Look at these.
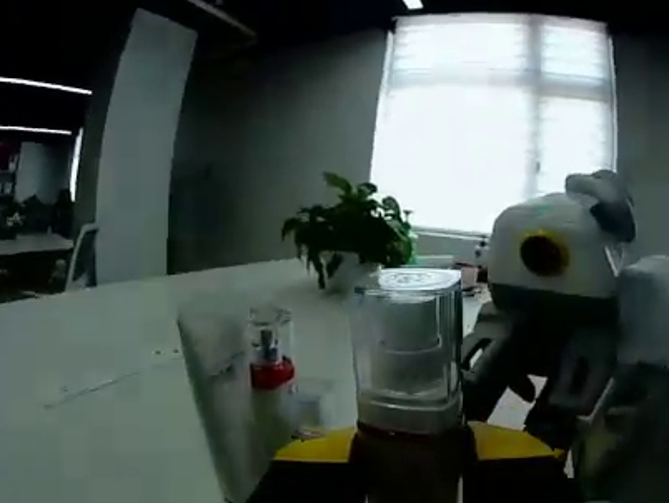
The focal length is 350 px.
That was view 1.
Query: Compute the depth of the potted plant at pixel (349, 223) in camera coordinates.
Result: 3.3 ft
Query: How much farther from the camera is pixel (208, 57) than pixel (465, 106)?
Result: 4.1 ft
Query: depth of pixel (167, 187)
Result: 9.4 ft
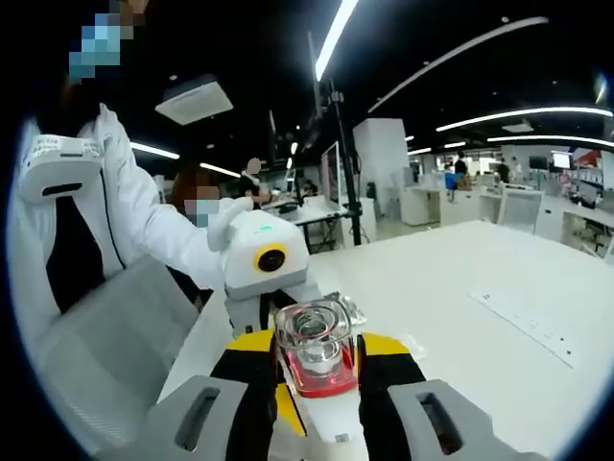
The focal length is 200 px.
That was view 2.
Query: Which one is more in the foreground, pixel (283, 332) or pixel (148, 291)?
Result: Pixel (283, 332)
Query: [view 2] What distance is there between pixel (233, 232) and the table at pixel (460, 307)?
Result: 1.3 ft
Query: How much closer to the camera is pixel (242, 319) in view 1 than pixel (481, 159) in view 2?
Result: 11.4 ft
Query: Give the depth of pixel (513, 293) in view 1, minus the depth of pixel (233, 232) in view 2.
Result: 0.1 ft
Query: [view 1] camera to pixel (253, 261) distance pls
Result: 10.4 ft
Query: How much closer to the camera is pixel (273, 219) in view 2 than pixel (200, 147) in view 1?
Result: 11.0 ft
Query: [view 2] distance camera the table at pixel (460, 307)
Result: 1.0 ft
